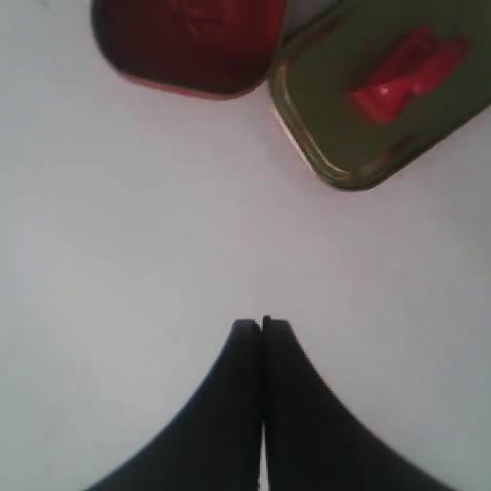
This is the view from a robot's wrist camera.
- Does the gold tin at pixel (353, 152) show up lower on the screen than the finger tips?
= no
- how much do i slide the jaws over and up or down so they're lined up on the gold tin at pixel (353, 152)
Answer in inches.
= 1.9 right, then 0.6 up
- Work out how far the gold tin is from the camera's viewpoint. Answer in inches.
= 10.0
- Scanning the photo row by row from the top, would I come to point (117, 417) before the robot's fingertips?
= no
